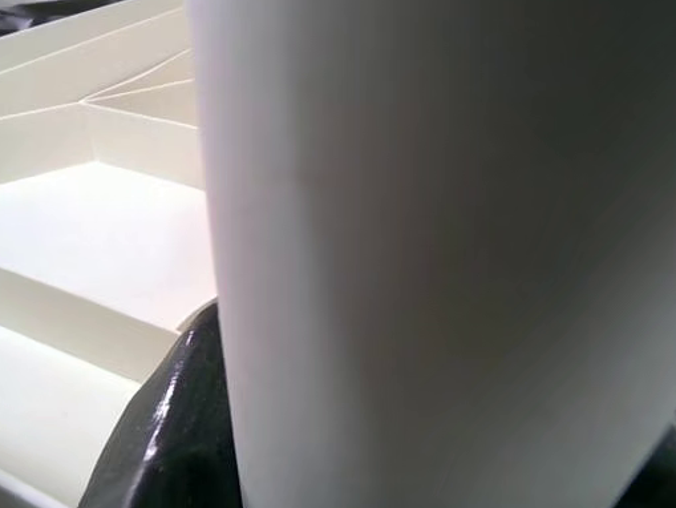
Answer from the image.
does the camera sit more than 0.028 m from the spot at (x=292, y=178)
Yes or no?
yes
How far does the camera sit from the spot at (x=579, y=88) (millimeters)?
Roughly 44 mm.
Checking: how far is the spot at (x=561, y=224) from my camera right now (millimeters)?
I'd say 48 mm.
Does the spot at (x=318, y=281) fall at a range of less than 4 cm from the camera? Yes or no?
no
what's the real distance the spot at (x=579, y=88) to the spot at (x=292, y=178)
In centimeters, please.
Approximately 2.7 cm.
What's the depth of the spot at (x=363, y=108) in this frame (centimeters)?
That's 4.8 cm.
